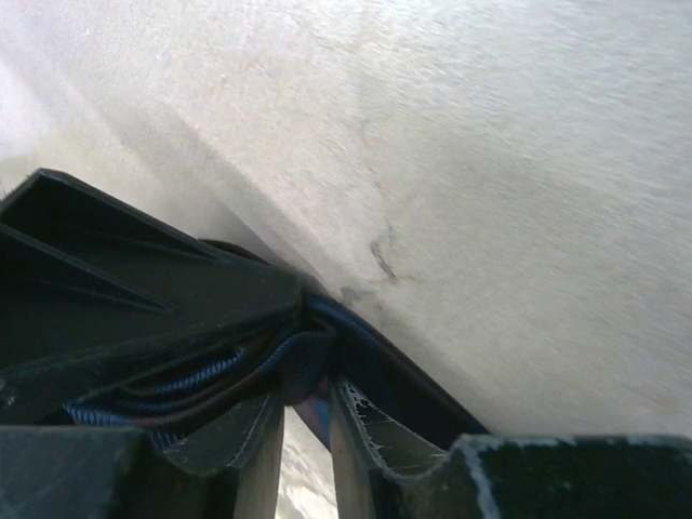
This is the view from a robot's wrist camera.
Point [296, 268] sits 15 centimetres from the camera.
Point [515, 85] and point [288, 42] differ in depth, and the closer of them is point [515, 85].
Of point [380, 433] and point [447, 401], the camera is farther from point [447, 401].
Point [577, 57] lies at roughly 8 centimetres from the camera.
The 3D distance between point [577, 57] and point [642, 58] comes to 1 centimetre.
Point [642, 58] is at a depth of 7 centimetres.
